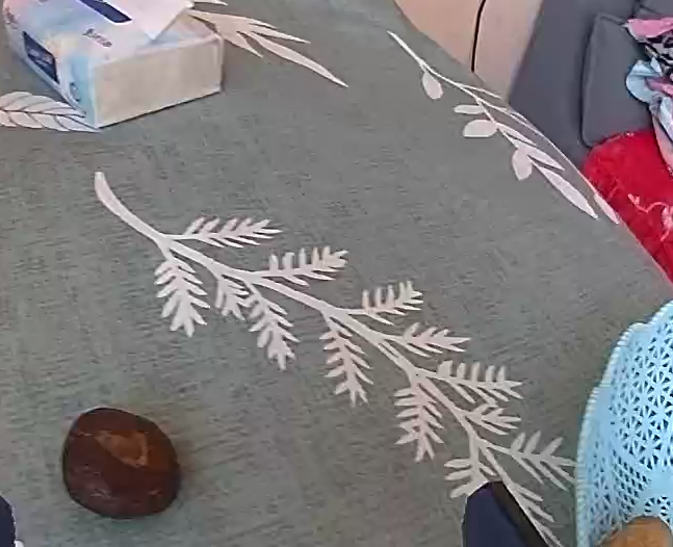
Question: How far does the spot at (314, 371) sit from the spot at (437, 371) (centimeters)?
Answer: 5.7 centimeters.

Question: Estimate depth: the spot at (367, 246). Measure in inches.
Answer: 12.9 inches.

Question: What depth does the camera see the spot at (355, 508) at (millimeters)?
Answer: 223 millimeters.

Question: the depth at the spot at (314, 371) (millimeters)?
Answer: 262 millimeters.

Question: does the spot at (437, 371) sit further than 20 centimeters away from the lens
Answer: Yes.

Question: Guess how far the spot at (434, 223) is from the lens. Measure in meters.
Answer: 0.354 meters.

